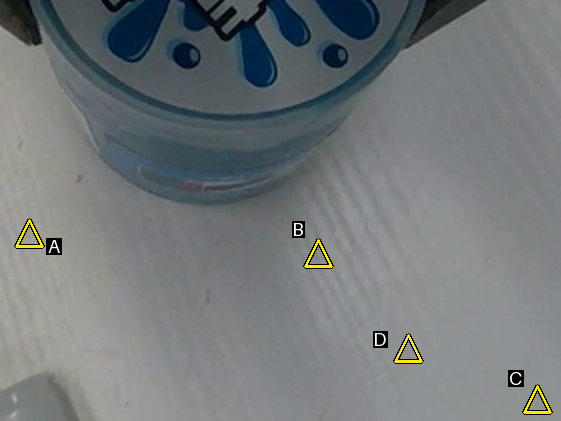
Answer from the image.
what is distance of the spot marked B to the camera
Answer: Roughly 0.176 metres.
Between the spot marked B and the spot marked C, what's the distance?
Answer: Roughly 0.057 metres.
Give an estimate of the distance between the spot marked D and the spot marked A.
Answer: Roughly 0.089 metres.
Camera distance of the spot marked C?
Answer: Roughly 0.179 metres.
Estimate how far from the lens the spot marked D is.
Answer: Roughly 0.176 metres.
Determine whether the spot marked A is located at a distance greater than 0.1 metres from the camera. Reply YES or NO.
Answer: YES.
